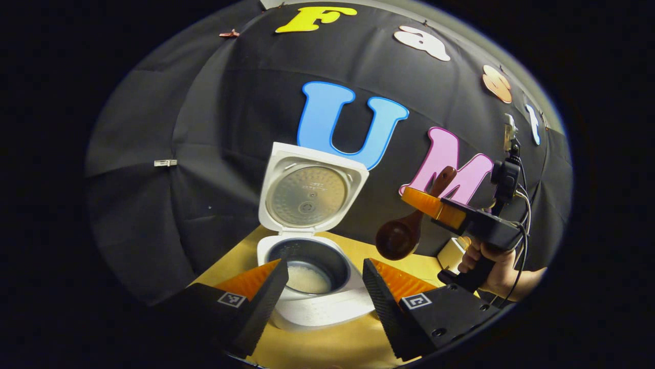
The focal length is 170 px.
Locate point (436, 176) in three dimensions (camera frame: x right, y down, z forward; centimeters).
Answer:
(38.7, -4.9, 48.4)

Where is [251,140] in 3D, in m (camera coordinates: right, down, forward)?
(-0.277, -0.201, 0.535)

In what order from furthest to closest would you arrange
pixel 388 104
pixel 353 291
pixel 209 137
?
pixel 209 137
pixel 388 104
pixel 353 291

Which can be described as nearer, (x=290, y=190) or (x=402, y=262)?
(x=290, y=190)

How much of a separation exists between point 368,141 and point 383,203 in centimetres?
26.3

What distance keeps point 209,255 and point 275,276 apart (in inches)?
31.78

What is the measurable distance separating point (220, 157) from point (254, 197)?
0.251 metres

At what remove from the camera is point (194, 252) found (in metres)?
0.535

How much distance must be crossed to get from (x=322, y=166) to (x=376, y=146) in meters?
0.241

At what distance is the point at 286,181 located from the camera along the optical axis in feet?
1.093

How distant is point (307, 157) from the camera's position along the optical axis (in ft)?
1.006

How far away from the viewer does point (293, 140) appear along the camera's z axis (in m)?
0.514

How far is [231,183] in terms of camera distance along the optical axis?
62.4cm

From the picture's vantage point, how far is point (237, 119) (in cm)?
50.1

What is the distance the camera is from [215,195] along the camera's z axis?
1.982ft

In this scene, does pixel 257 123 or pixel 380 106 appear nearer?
pixel 380 106

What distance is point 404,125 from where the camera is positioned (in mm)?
432

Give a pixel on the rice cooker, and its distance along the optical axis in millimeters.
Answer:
[312,266], 441 millimeters

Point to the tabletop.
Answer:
(327, 343)
